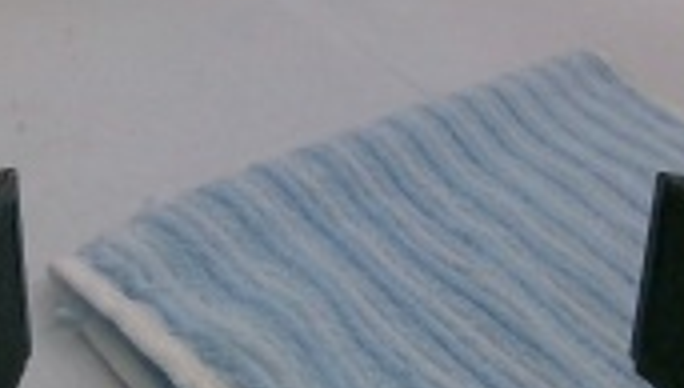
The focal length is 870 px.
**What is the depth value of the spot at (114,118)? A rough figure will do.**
around 26 cm

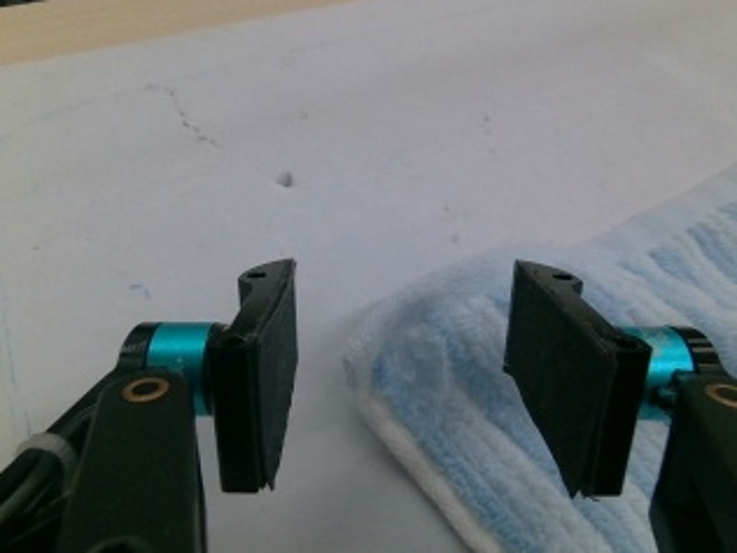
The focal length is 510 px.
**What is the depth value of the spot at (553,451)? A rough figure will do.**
around 9 cm

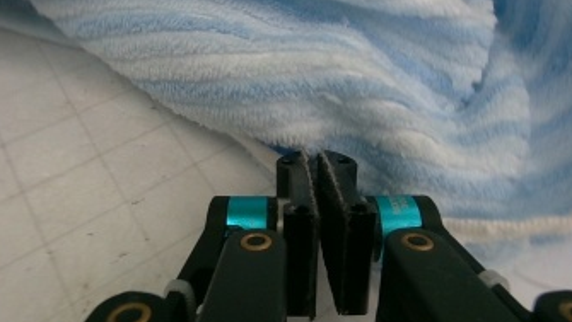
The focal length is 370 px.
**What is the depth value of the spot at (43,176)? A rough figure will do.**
around 11 cm

